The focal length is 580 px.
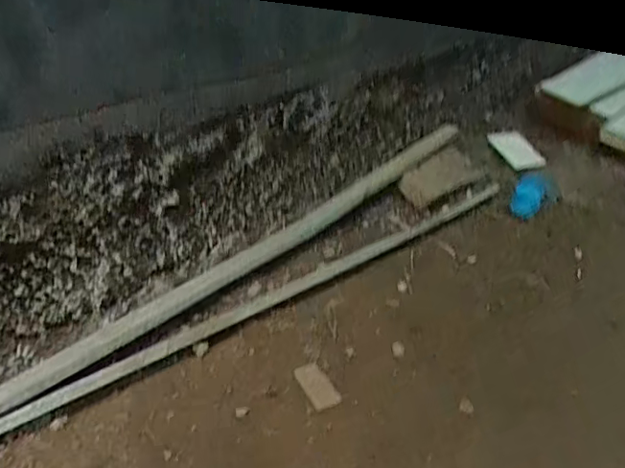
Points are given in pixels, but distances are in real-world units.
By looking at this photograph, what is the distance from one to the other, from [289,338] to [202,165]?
0.894ft

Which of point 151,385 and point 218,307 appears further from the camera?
point 218,307

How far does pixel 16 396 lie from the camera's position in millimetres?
650

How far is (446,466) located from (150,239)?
47.5 centimetres

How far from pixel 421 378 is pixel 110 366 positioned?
41.4 cm

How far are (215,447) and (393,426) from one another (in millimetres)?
221

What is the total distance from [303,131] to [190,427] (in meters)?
0.465

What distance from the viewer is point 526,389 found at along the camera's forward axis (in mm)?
777

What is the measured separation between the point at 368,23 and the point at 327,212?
0.309 metres

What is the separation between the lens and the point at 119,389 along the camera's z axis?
0.718 metres

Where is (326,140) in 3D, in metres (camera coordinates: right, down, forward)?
(0.023, -0.156, 0.963)

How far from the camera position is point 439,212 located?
3.684ft

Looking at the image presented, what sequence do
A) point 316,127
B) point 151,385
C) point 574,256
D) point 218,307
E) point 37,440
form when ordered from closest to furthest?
point 37,440 → point 151,385 → point 218,307 → point 316,127 → point 574,256

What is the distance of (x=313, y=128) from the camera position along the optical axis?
0.917m

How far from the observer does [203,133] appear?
736mm

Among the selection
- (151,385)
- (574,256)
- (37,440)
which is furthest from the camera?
(574,256)

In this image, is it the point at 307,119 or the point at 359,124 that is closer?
the point at 307,119

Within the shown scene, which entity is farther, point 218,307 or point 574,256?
point 574,256

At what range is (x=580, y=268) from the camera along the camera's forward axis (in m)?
1.044

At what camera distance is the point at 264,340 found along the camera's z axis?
0.813 meters

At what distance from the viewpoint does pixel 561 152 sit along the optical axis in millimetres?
1320

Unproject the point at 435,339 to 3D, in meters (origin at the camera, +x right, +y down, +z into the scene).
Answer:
(0.184, 0.157, 0.859)

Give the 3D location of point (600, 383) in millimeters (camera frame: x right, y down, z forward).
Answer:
(388, 201, 775)
